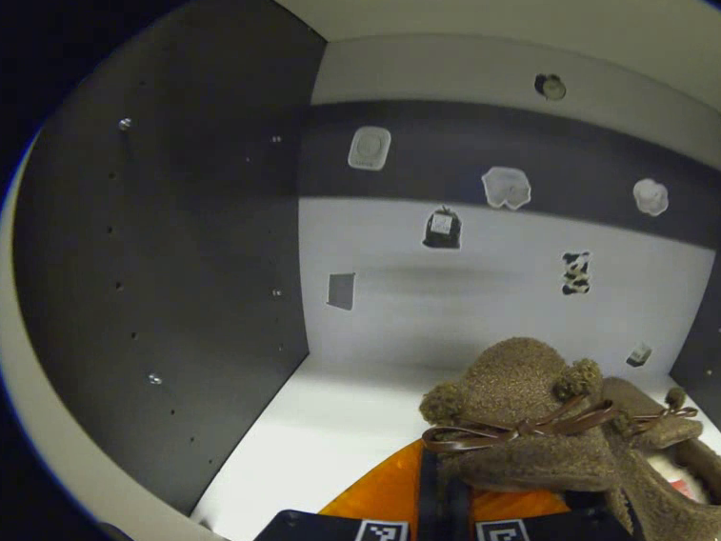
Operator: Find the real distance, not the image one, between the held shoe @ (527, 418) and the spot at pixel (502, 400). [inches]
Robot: 0.6 inches
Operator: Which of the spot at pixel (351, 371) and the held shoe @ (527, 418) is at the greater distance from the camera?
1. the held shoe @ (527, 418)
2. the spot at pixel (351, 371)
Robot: 2
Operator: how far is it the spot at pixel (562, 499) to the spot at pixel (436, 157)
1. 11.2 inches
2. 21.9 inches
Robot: 1
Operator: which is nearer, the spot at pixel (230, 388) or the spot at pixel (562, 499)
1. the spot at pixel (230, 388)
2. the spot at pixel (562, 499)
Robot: 2
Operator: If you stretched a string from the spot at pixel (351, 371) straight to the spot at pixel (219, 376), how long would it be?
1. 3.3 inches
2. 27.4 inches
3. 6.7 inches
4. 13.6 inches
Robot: 3
